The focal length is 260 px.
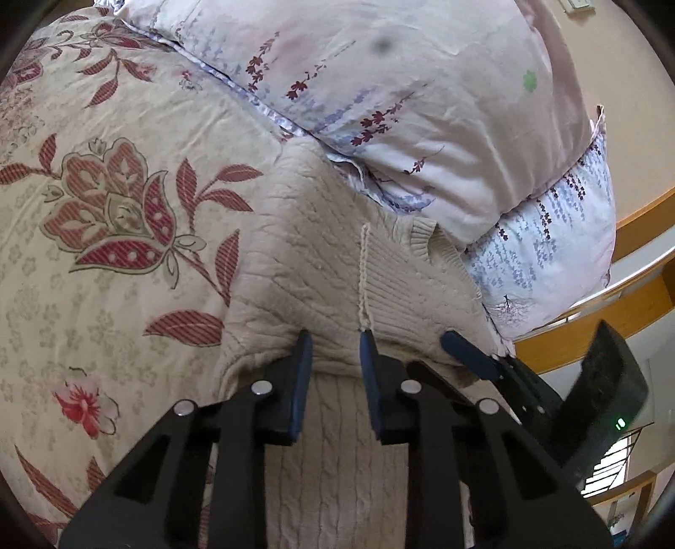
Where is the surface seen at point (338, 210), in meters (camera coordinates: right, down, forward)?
(0.002, -0.044, 0.174)

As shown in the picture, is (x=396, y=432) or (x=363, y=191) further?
(x=363, y=191)

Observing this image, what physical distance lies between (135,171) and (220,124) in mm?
80

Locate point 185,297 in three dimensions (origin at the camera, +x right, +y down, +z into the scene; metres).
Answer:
(-0.066, 0.010, 0.100)

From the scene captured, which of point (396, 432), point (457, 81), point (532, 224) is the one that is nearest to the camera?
point (396, 432)

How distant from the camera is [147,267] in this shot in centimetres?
9.0

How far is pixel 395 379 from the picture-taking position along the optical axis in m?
0.086

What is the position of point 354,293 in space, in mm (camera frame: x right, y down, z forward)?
(12, 11, 161)

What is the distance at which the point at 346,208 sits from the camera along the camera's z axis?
18.4 centimetres

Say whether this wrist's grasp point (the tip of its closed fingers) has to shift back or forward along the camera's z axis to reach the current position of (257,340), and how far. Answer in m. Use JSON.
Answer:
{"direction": "back", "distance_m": 0.027}

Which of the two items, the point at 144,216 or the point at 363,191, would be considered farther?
the point at 363,191

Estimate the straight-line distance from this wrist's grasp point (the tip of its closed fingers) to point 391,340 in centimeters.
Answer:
5.2

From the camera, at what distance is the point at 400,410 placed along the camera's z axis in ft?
0.234

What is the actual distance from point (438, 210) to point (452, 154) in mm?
64

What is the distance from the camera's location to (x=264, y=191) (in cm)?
15.9

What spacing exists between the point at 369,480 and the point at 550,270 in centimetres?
45.3

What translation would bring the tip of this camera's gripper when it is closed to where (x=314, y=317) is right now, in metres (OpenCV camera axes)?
(-0.011, -0.013, 0.001)

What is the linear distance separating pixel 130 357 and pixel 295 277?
8.6 centimetres

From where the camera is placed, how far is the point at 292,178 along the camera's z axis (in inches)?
5.87

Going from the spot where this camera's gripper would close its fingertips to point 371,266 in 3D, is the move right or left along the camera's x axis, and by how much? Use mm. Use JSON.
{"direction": "right", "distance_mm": 26}

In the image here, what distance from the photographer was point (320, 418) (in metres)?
0.120

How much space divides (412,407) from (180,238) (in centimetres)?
12.0

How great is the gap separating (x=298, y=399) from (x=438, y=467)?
0.048 meters

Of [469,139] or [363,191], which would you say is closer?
[469,139]

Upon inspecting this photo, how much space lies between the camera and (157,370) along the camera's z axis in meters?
0.079

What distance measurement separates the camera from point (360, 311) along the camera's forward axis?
0.523ft

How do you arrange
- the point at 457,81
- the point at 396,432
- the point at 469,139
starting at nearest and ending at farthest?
the point at 396,432, the point at 457,81, the point at 469,139
